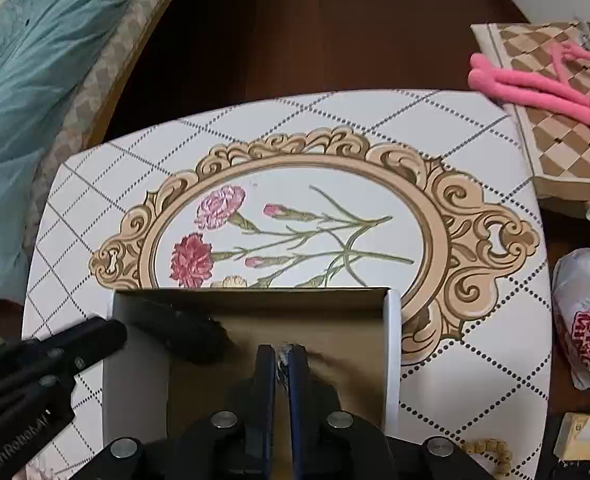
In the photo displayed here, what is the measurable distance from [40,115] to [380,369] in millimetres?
560

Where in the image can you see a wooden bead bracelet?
(490, 448)

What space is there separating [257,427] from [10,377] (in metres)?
0.108

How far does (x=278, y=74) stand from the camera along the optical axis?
0.931m

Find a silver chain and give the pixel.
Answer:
(282,363)

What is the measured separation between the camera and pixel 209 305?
22.1cm

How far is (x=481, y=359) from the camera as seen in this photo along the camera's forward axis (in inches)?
7.28

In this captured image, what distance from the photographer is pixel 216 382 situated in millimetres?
223

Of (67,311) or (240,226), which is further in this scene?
(67,311)

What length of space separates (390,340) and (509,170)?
0.613 feet

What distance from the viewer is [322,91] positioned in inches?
34.20

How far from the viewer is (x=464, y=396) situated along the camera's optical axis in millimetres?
180

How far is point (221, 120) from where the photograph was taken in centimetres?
30.8

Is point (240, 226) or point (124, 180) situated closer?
point (240, 226)

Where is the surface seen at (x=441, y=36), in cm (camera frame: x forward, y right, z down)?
(84.6, 48.9, -69.1)

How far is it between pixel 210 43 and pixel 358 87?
662 mm

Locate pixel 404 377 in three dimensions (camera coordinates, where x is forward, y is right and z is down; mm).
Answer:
(195, 75, 91)

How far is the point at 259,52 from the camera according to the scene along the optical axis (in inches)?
39.14

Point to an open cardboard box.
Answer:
[393, 352]
